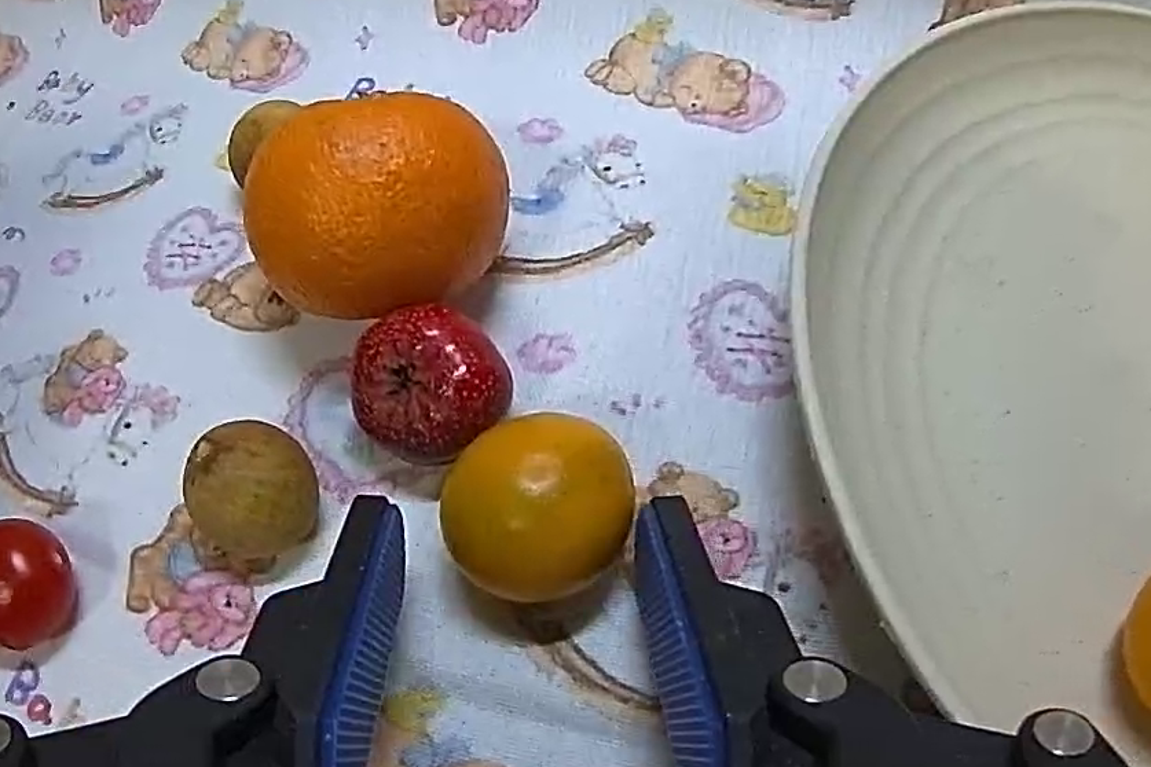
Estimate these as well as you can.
### In terms of the image's left and right, which way does the plain cream plate at (1040, 389) go to reach the small red fruit at (429, 375)?
Left.

### left or right: which way does the small yellow fruit at (535, 506) go to reach the plain cream plate at (1040, 389)?
Right.

### Is the small yellow fruit at (535, 506) narrow enough for the fingers, given they open to 60 mm?
Yes.

### relative to the small yellow fruit at (535, 506), is the small red fruit at (429, 375) down or up in the photo
Up.

